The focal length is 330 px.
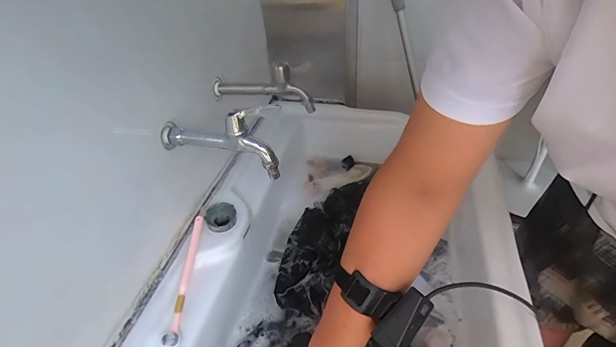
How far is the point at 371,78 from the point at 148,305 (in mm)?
833

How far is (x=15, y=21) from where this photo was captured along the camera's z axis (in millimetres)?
300

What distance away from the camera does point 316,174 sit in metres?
0.828

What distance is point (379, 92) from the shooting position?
3.375ft

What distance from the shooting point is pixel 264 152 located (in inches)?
17.70

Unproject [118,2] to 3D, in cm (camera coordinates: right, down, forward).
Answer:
(-16.7, -15.0, 29.1)

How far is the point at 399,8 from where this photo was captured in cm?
81.4

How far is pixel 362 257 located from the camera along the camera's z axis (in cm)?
37.3

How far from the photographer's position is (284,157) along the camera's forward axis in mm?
811

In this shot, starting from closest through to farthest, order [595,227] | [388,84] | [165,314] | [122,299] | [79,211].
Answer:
[165,314] → [595,227] → [79,211] → [122,299] → [388,84]

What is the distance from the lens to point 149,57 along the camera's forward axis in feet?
1.474

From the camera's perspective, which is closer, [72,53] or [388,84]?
[72,53]

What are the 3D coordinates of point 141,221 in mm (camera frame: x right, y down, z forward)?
(-366, 105, 730)

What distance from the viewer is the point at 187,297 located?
47.5cm

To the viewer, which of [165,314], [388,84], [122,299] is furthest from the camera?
[388,84]

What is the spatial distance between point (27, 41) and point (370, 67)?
823 mm

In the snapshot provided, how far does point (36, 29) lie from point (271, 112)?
48.5 centimetres

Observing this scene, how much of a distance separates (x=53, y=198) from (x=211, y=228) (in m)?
0.308

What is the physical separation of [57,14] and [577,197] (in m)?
0.705

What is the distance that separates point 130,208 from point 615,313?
87.2 cm

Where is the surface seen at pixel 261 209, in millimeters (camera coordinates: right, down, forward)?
(-97, 75, 685)

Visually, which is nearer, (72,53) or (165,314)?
(72,53)
